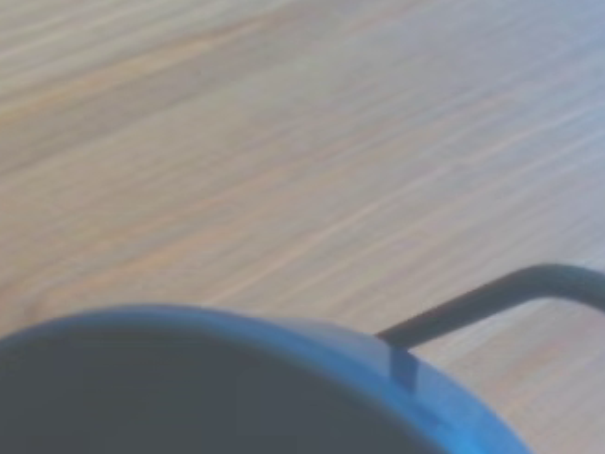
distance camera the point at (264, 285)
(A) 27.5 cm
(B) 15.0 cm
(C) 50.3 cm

A

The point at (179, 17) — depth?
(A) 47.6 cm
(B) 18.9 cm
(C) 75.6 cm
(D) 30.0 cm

D

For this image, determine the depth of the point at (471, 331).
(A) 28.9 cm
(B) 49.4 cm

A

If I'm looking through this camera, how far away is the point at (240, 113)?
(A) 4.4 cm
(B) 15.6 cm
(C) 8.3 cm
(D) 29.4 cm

D

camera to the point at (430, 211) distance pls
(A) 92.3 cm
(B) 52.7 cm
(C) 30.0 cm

C

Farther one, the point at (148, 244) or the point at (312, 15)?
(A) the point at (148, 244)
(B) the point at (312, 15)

B

